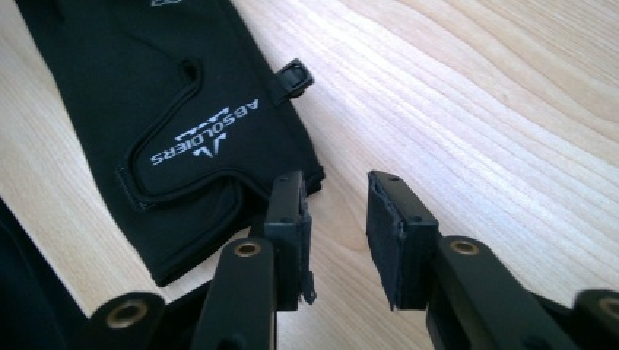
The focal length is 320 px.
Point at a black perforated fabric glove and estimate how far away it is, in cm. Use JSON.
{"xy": [191, 134], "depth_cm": 13.8}
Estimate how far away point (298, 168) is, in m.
0.14
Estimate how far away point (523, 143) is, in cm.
15.5
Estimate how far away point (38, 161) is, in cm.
17.7
